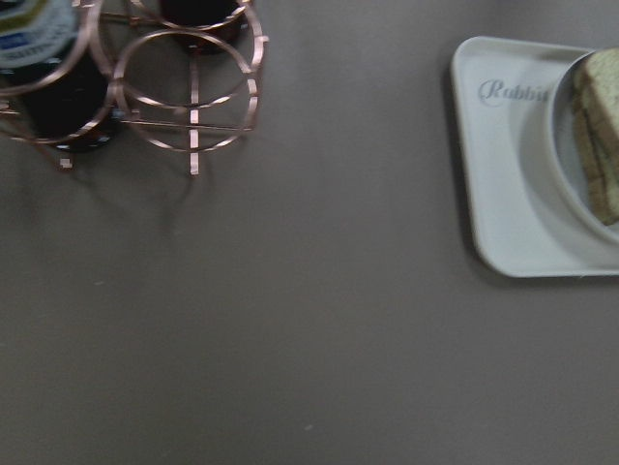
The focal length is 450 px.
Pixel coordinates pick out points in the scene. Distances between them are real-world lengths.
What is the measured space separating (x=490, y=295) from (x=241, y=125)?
0.825 ft

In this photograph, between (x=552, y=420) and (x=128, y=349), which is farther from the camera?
(x=552, y=420)

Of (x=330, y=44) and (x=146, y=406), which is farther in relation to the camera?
(x=330, y=44)

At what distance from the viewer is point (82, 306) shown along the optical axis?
33.2cm

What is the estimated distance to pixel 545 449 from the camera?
0.355 m

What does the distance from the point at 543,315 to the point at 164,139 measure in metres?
0.345

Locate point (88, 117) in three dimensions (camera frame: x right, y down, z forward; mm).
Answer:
(-156, -83, 316)

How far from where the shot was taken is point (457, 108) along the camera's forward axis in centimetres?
40.7

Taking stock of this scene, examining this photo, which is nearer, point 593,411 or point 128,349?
point 128,349

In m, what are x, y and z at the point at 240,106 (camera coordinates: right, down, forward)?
(-0.059, -0.109, 0.379)

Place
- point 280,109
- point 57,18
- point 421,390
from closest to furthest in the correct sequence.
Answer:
1. point 57,18
2. point 421,390
3. point 280,109

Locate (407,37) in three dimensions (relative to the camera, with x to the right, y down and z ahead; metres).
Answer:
(0.090, -0.183, 0.416)

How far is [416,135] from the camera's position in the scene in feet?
1.300

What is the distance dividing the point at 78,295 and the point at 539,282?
1.214 ft

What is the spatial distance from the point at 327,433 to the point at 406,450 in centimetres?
6.3

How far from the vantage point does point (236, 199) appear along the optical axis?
14.30 inches

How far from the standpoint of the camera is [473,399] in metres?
0.356

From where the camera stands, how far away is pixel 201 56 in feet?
1.260

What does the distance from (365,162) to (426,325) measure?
145mm

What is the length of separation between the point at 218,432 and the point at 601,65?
43.4 centimetres

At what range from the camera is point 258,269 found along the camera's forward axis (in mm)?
354

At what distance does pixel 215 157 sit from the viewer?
1.206 ft

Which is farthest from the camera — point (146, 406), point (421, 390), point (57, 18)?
point (421, 390)
